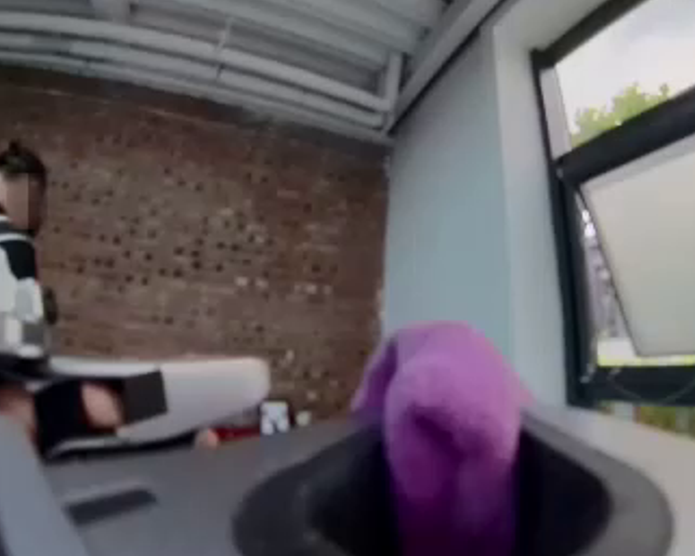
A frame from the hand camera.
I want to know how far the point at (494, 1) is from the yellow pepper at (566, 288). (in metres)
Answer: I don't see the yellow pepper anywhere in the frame.
